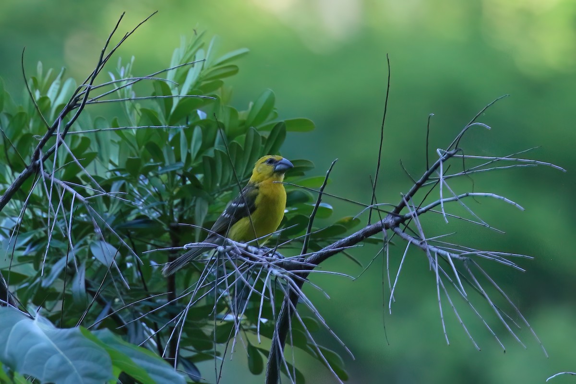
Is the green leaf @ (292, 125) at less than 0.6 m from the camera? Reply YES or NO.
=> NO
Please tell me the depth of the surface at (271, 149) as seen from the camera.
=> 85.5 cm
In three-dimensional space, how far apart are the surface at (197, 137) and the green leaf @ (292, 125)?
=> 10.5 cm
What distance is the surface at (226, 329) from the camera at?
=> 88.6 cm
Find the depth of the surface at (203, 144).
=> 86.7 cm
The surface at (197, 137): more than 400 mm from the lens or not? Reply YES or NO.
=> YES
